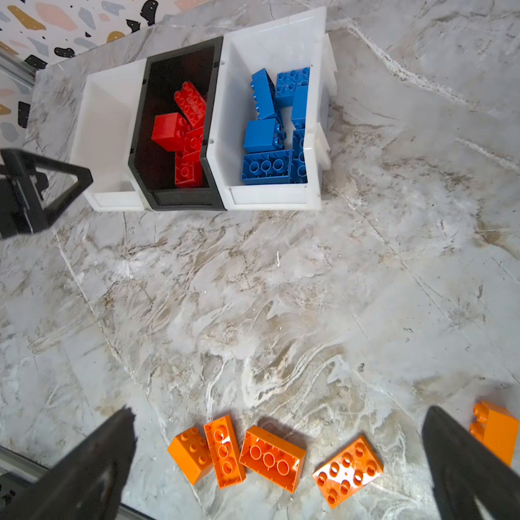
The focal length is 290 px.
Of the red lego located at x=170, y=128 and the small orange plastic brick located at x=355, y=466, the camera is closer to the small orange plastic brick.
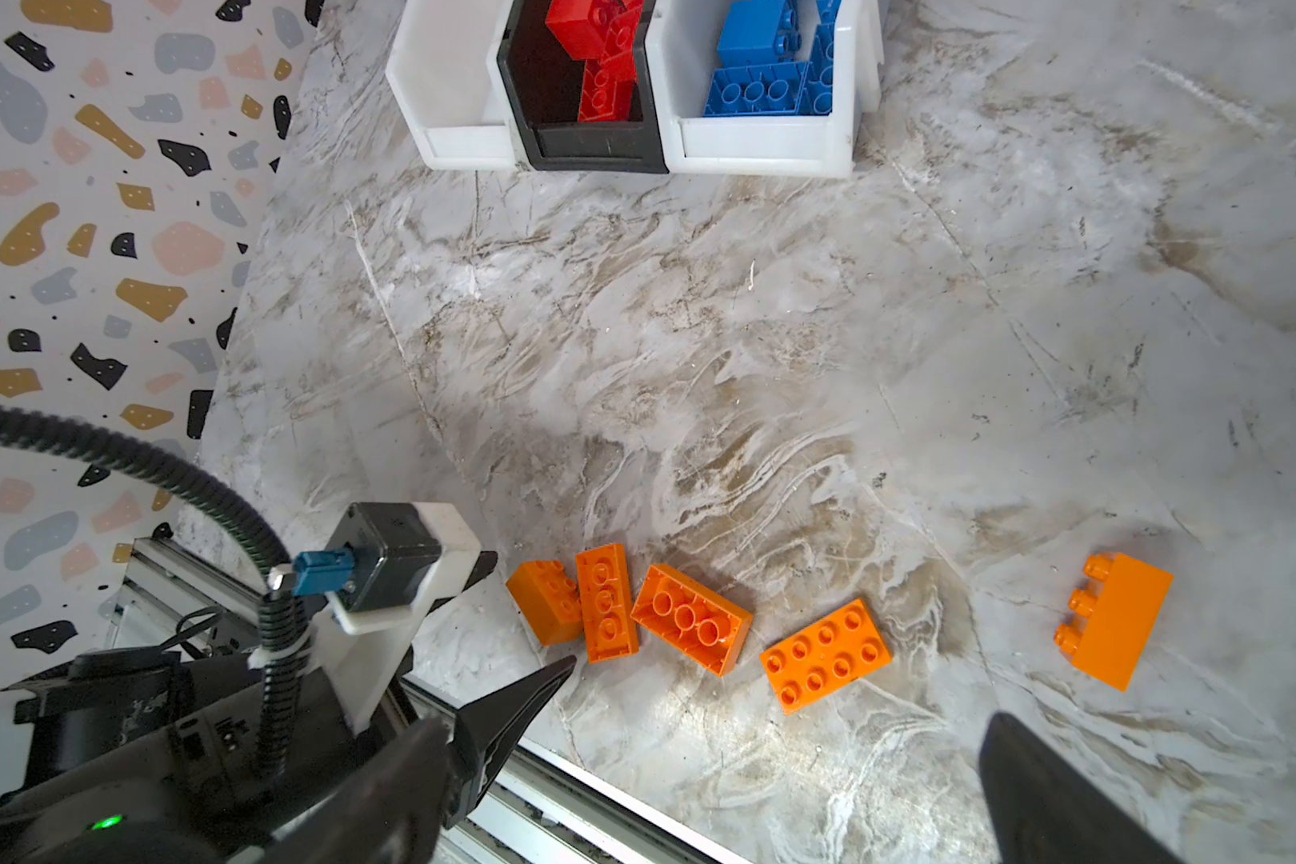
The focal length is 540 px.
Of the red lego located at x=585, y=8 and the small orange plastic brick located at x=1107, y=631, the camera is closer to the small orange plastic brick.
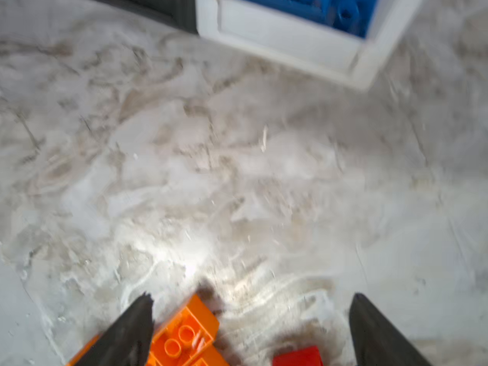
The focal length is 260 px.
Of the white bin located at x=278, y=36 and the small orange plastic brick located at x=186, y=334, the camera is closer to the white bin.
